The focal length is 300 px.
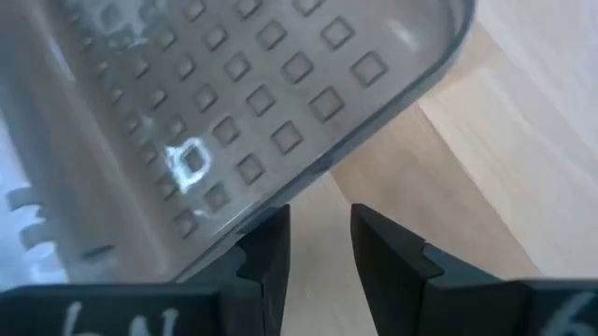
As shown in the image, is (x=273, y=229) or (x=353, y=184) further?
(x=353, y=184)

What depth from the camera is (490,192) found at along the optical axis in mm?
121

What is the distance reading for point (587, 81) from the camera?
5.06 inches

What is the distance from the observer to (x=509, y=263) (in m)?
0.114

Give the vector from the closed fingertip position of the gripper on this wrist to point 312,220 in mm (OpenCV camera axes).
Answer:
(-5, 4, 14)

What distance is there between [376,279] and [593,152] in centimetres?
11.0

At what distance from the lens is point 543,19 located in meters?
0.137

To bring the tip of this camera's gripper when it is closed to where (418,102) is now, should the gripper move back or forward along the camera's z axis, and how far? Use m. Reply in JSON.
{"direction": "forward", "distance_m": 0.024}

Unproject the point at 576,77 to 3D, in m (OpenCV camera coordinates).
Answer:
(0.121, -0.039, 0.129)

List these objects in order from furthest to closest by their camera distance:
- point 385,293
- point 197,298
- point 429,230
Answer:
1. point 429,230
2. point 385,293
3. point 197,298

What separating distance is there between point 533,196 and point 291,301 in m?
0.106

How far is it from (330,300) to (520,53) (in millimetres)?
137

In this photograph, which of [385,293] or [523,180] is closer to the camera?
[385,293]

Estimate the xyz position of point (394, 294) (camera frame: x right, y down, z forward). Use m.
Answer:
(0.025, 0.033, 0.076)

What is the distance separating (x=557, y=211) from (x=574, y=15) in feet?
0.303

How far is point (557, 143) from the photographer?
0.123 meters

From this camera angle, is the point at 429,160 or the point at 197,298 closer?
the point at 197,298

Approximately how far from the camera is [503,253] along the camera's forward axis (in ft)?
0.378

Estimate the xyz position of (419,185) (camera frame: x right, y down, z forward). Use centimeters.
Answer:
(5.0, 0.8, 12.4)

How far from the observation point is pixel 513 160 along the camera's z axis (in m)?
0.123

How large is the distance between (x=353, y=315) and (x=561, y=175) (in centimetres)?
10.1

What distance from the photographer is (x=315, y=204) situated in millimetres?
125

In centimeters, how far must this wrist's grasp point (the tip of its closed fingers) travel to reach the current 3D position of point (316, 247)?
1.8

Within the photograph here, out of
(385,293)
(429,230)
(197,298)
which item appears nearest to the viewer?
(197,298)

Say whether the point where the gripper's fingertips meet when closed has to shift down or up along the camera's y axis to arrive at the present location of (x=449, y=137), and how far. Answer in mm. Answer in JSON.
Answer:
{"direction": "up", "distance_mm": 31}

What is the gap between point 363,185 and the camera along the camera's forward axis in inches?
4.92

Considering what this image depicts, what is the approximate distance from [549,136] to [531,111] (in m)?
0.013
